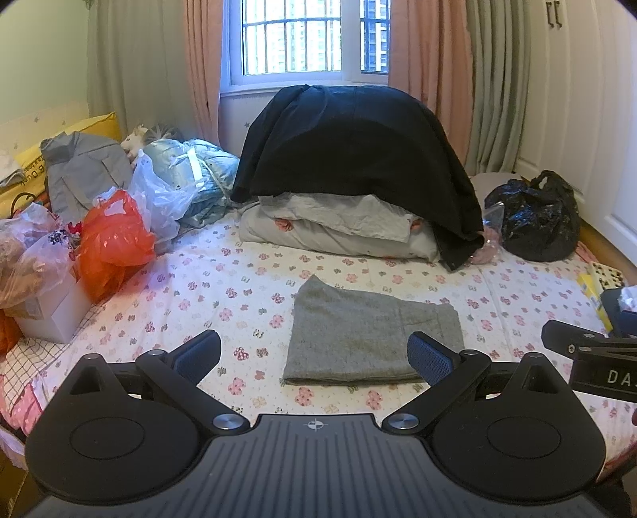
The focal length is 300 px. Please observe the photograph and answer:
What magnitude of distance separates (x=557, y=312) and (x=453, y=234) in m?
0.370

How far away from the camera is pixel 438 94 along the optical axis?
1.144m

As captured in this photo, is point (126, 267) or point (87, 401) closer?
point (87, 401)

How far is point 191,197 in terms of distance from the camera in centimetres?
84.1

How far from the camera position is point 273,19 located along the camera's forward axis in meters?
1.192

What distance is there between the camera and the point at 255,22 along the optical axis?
1.203 metres

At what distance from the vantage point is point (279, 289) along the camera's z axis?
68.6 centimetres

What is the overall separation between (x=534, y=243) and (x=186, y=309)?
3.305ft

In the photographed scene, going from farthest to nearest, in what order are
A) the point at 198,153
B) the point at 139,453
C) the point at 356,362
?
the point at 198,153, the point at 356,362, the point at 139,453

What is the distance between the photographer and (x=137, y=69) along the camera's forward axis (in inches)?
44.73

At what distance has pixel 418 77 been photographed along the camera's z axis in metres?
1.107

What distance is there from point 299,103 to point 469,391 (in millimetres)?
949

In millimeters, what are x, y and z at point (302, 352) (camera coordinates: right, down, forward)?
(-20, 149, 500)

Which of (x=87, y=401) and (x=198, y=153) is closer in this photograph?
(x=87, y=401)

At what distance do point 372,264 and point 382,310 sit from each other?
232 mm

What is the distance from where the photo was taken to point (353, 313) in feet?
1.817

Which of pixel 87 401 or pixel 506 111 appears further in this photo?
pixel 506 111

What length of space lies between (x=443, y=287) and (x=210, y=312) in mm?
555

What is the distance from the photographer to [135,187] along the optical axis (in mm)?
794

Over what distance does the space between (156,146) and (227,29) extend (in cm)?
80.2

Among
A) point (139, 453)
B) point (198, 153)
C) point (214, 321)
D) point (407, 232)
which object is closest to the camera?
point (139, 453)

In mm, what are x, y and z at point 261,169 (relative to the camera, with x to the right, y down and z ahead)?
(-144, -264, 764)

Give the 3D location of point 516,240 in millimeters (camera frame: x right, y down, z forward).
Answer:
(639, -84, 765)
